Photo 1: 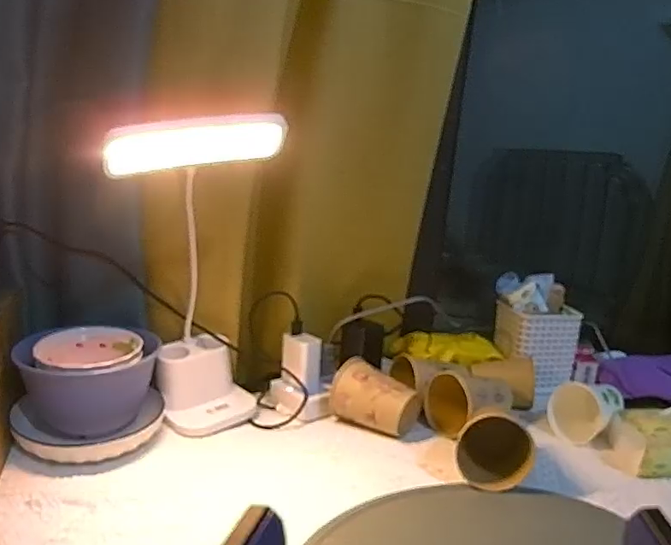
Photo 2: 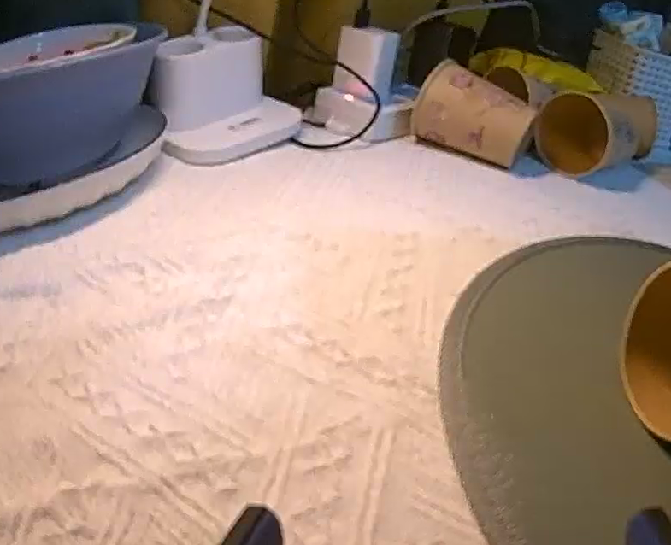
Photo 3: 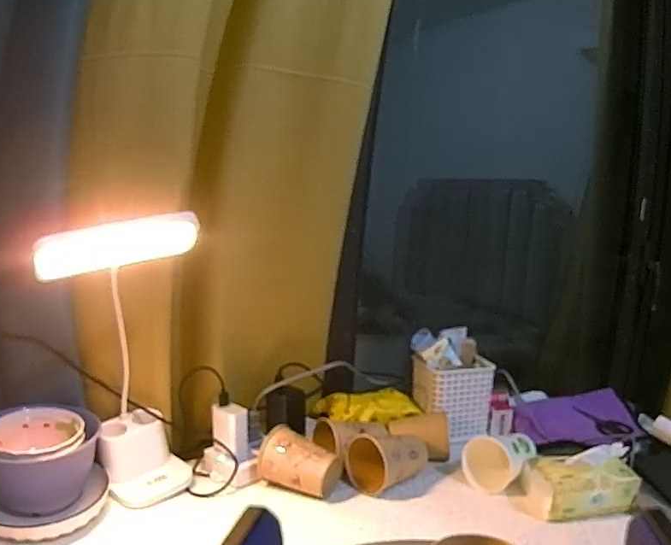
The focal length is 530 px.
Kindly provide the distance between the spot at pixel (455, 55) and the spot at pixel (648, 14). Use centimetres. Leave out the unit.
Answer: 65.4
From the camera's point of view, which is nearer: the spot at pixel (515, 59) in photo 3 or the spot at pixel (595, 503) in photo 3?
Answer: spot at pixel (595, 503) in photo 3
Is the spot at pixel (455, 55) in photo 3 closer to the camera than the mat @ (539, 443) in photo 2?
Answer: No.
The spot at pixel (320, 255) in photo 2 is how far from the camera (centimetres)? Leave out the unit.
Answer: 26.2
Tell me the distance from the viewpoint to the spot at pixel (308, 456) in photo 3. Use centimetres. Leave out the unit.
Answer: 56.2
